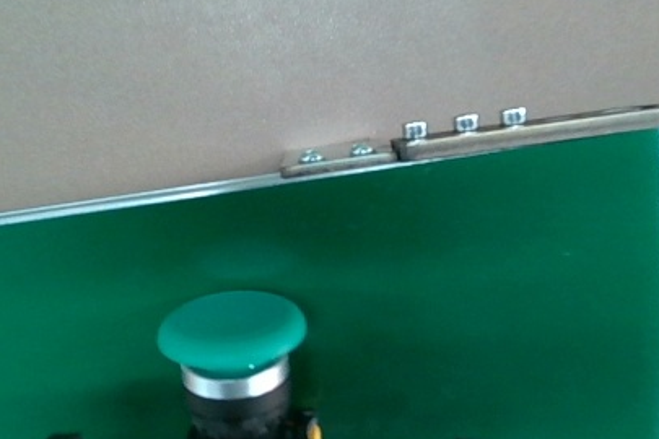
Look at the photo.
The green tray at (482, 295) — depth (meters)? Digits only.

0.184

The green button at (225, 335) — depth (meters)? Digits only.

0.175

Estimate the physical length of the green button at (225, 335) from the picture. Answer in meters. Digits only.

0.042

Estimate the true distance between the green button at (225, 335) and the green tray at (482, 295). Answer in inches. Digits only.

3.0

